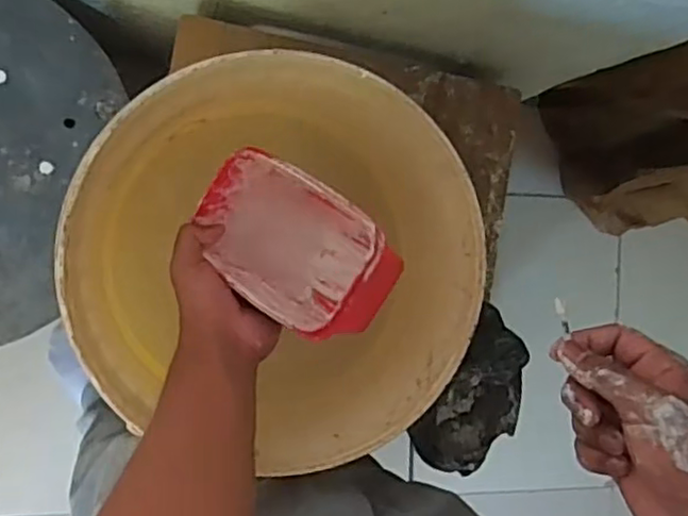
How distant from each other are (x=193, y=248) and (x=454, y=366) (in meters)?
0.219

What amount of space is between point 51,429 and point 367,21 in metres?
0.933

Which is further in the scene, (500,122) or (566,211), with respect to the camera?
(566,211)

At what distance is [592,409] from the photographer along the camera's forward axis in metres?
0.388

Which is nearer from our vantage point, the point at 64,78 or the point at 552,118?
the point at 64,78

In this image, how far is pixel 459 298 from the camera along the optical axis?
55.1 centimetres

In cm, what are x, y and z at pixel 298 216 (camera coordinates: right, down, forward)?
(-3.9, -3.6, 58.8)

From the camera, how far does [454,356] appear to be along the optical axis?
0.527 metres

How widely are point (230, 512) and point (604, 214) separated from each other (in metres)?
1.161

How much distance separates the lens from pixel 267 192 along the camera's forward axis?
1.920ft

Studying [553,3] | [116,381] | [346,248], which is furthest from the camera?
[553,3]

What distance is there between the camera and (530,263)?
4.595ft

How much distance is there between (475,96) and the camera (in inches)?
34.58

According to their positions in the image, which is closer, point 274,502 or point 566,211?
point 274,502

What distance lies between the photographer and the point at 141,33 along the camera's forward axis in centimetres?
98.8

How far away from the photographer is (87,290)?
0.528 meters

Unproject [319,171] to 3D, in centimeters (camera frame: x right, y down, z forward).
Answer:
(-2.4, -8.7, 69.1)

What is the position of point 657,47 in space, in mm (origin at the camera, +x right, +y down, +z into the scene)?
(331, -222, 718)

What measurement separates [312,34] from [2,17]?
392 mm

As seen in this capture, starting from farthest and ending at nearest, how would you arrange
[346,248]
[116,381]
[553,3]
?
[553,3] → [346,248] → [116,381]

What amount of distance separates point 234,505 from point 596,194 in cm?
109.8

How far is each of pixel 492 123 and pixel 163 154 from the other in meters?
0.444

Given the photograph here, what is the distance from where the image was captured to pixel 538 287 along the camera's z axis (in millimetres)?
1404
